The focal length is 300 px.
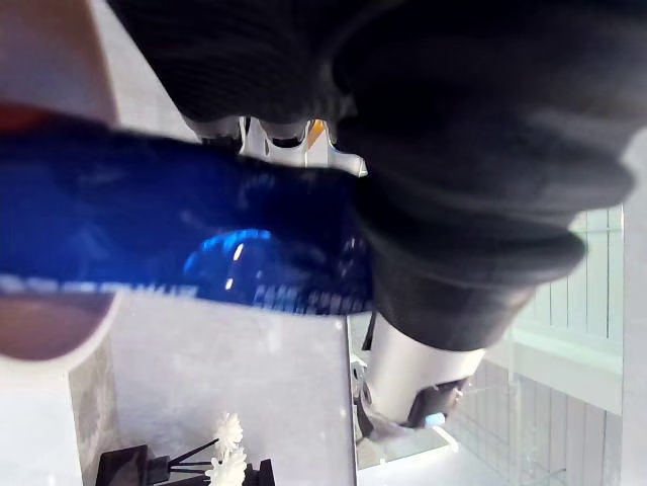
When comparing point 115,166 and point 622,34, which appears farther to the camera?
point 115,166

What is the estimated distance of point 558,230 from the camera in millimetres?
65

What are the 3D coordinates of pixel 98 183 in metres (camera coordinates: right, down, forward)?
(-0.067, -0.020, 0.088)

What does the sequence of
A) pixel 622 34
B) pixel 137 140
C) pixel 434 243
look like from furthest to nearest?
pixel 137 140
pixel 434 243
pixel 622 34

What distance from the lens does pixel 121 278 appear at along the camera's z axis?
0.104 m

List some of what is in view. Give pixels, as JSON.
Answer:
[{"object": "dark blue tube", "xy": [183, 244]}]

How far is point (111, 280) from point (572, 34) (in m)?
0.130

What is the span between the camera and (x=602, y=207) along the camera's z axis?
0.204 feet

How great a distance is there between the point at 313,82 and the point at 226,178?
1.63 inches

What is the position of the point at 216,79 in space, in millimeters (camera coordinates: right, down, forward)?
(-29, -45, 79)

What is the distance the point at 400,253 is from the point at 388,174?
19 millimetres

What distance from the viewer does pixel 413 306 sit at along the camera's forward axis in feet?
0.283

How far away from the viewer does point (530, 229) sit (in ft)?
0.212

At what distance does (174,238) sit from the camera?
0.106m

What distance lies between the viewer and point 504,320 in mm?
80

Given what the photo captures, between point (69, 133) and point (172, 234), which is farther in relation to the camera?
point (172, 234)

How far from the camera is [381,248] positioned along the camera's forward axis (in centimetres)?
7.8

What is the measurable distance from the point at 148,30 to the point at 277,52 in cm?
2.8
